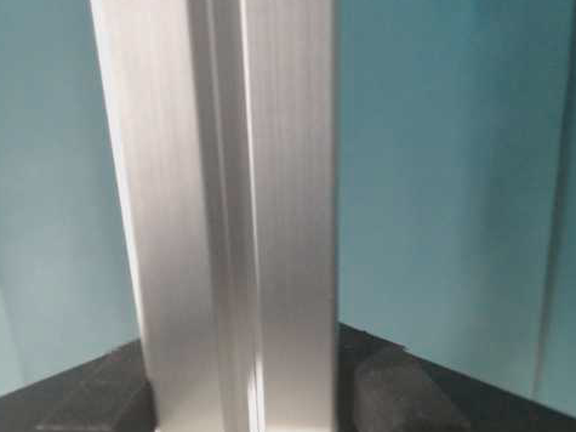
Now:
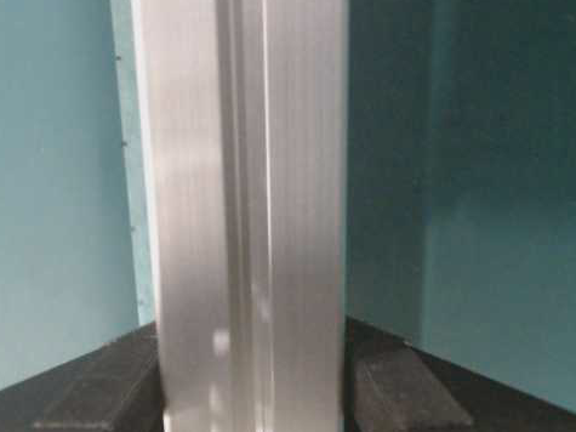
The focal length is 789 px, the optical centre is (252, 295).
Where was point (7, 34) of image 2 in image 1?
out of view
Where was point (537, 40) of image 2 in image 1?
out of view
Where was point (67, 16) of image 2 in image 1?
out of view
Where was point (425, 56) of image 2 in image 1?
out of view
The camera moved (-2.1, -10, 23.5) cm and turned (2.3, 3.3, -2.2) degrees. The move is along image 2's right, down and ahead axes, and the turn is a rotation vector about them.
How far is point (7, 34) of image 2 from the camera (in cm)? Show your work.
Match in image 1: out of view, so can't triangulate
Depth by eye ≈ 16.0 cm
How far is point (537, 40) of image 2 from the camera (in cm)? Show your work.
Match in image 1: out of view, so can't triangulate
Depth by eye ≈ 16.3 cm
